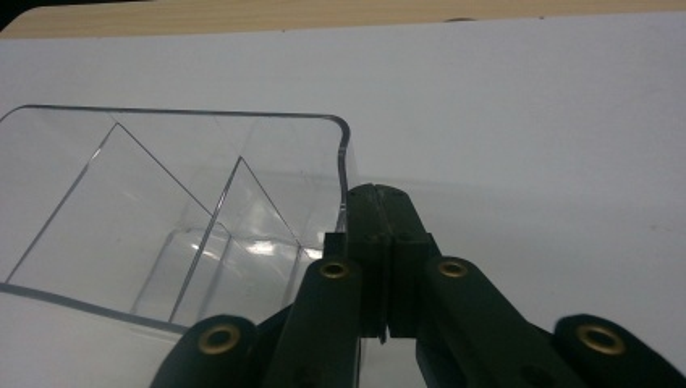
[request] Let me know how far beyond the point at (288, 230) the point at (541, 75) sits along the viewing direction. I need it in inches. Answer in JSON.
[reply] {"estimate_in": 1.4}
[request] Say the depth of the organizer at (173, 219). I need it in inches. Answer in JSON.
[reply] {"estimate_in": 8.3}
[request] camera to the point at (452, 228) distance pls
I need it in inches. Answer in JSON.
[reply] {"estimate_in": 7.2}
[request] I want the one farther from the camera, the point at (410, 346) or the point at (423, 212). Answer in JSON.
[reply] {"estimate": "point at (423, 212)"}
